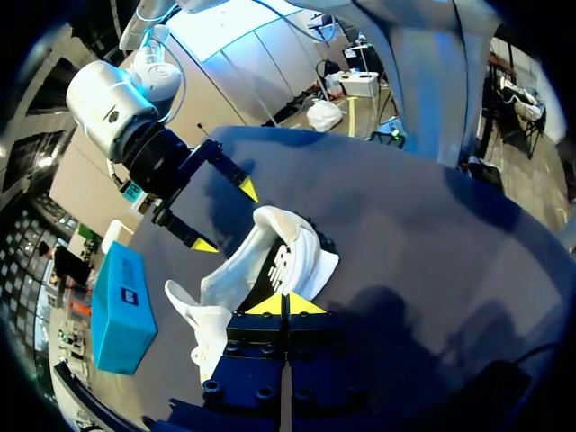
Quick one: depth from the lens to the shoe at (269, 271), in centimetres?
It's 23.9 cm away.
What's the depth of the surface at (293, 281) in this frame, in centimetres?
17.6 cm or so.
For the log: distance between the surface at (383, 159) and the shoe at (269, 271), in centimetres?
Just about 26.8 cm.
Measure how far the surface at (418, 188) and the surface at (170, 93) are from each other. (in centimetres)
My estimate is 44.1 cm.
